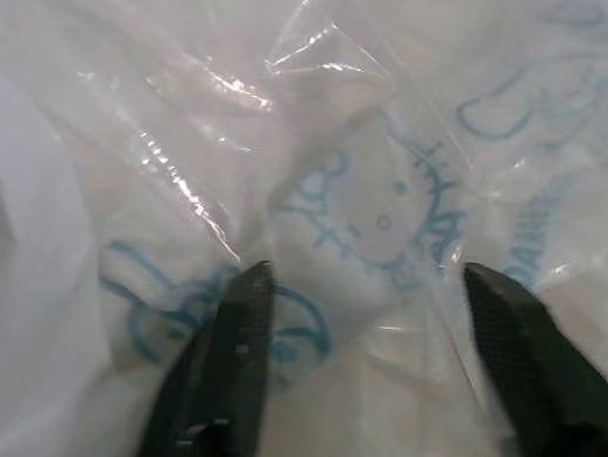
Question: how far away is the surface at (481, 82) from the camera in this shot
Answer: 137 mm

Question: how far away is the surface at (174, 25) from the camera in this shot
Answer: 116 mm

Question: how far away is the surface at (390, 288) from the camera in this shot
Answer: 117 mm

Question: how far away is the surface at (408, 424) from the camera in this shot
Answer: 116 mm

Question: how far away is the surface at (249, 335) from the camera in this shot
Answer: 82 mm

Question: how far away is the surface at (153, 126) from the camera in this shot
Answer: 110 mm

